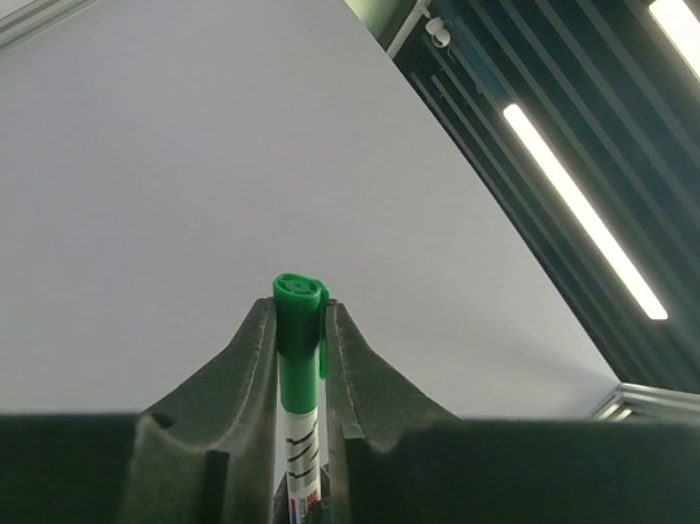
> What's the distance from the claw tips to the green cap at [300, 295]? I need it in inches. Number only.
0.5
